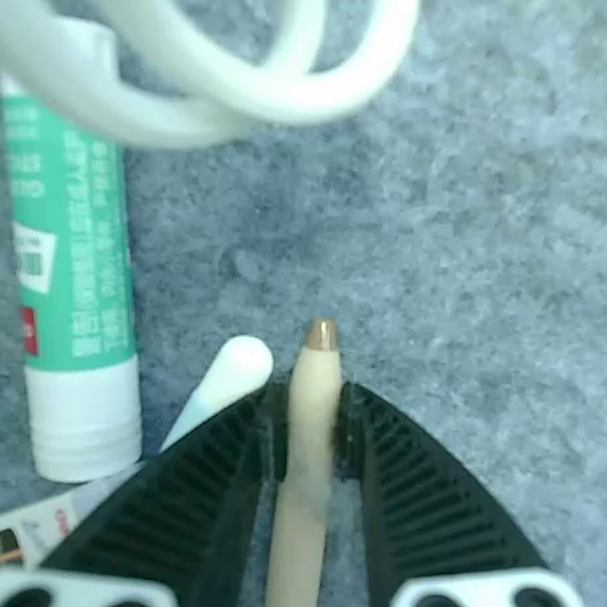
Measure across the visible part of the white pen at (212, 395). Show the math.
True size ≈ 3.0 cm
Edge pixels: (160, 447), (264, 344)
Size in pixels = sqrt((264 - 160)^2 + (447 - 344)^2) = 146 px
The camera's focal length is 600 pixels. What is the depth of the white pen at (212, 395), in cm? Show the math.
Distance from the camera = focal length * true size / size in pixels = 600 * 3.0 / 146 = 12.3 cm
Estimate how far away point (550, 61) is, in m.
0.11
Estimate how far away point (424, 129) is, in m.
0.11
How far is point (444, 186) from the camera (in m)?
0.12
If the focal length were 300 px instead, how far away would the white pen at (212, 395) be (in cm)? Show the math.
Distance from the camera = focal length * true size / size in pixels = 300 * 3.0 / 146 = 6.2 cm
